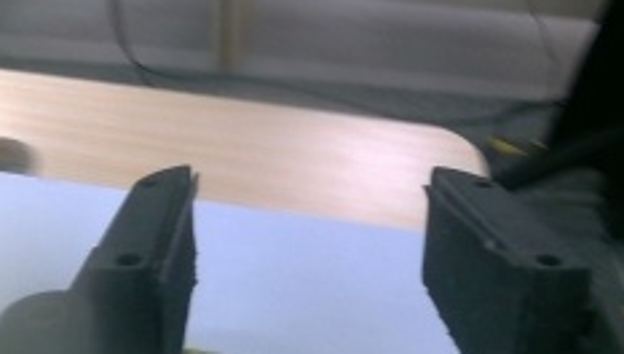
- sensor-to-point at (320, 172) distance: 12 inches
- camera-to-point at (231, 111) distance: 13 inches
- depth separation the point at (164, 274) to the point at (119, 12): 51 inches
- range the point at (164, 274) to the point at (231, 111): 10 inches
